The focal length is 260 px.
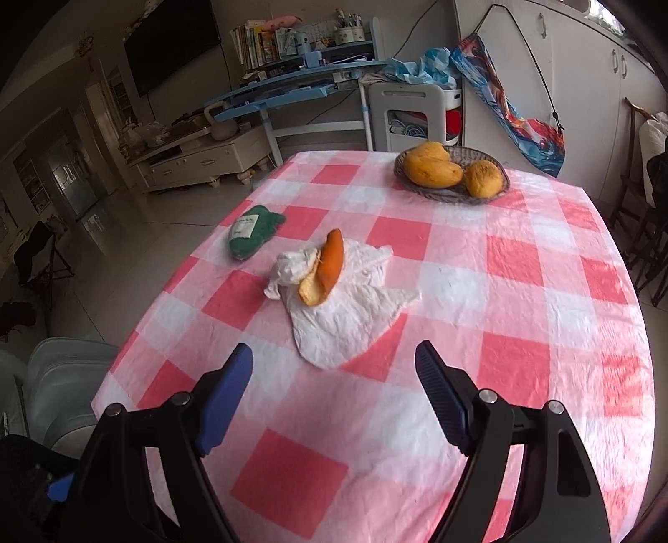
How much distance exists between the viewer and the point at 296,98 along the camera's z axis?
742mm

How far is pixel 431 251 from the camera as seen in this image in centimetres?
21.0

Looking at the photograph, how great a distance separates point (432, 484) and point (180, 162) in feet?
6.61

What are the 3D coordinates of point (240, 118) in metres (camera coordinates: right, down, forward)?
(-0.584, -1.015, 1.299)

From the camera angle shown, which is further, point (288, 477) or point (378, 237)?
point (378, 237)

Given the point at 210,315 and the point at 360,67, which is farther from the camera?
the point at 360,67

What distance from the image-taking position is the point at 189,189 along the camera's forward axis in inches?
66.04

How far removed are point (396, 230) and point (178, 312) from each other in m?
0.22

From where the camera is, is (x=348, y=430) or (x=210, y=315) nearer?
(x=348, y=430)

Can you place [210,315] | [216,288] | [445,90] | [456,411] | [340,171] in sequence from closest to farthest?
[456,411]
[210,315]
[216,288]
[340,171]
[445,90]

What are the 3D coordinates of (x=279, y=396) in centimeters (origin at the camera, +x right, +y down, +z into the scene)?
(-3.4, 7.3, 14.8)

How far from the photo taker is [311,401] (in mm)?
144

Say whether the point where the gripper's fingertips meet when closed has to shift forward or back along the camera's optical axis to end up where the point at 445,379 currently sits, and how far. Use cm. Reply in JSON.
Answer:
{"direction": "back", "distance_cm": 4.8}

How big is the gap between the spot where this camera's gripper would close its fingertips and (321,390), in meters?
0.04

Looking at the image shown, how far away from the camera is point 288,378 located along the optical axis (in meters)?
0.16

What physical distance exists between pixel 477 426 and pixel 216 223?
1.33 meters

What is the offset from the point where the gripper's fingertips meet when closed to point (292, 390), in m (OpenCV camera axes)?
(-0.027, 0.033, 0.021)

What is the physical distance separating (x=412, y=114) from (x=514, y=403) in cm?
110.4

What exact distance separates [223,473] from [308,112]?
1.57m

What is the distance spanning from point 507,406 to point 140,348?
0.889 feet

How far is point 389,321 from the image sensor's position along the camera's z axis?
0.547 feet

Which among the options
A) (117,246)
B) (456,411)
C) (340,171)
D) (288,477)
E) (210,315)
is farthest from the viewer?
(117,246)

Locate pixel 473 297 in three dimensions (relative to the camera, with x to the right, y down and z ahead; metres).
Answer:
(0.104, 0.012, 0.171)

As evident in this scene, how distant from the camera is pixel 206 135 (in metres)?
1.28

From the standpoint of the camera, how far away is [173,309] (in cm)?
21.4

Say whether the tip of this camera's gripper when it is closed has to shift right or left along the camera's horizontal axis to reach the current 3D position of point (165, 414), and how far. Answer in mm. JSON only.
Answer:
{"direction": "left", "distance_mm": 55}

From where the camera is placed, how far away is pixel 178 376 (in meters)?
0.17
